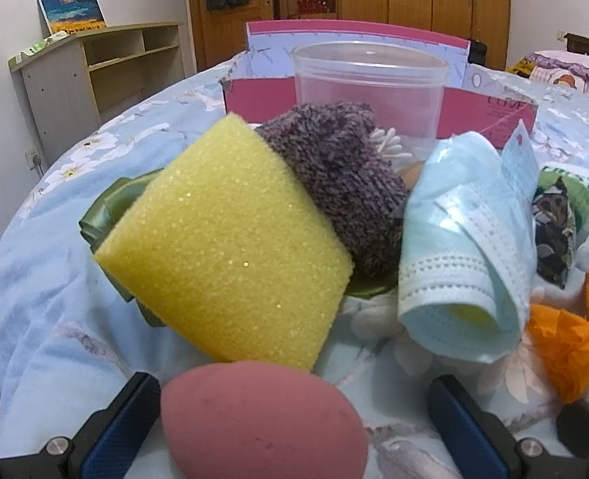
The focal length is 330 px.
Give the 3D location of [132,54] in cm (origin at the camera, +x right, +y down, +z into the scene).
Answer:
(-83.1, -100.3, 134.8)

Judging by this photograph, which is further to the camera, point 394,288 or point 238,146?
point 394,288

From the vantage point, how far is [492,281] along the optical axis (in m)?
0.083

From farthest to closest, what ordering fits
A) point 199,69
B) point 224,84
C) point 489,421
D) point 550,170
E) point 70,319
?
point 199,69 > point 224,84 > point 550,170 > point 70,319 > point 489,421

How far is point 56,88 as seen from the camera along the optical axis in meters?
0.961

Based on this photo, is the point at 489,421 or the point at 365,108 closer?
the point at 489,421

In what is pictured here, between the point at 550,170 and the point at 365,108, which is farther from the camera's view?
the point at 550,170

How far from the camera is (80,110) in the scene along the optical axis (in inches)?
40.89

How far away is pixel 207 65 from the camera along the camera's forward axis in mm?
3050

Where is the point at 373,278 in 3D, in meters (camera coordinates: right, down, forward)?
(0.030, 0.014, 0.120)

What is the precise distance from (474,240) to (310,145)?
0.059 metres

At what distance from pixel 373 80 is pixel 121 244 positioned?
12.9cm

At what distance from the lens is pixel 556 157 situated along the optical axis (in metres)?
0.236

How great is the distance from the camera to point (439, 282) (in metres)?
0.083

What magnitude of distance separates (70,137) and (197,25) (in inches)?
96.53

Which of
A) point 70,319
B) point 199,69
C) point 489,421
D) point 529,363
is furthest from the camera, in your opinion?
point 199,69

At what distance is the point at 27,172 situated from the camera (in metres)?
1.051

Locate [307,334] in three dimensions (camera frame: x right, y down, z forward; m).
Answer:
(0.004, 0.028, 0.092)

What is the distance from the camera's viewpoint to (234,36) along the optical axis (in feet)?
9.199

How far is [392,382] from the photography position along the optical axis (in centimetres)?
9.2

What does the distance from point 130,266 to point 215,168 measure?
3.3cm

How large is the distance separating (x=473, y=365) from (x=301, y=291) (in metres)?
0.064

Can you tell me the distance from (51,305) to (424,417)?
0.165m
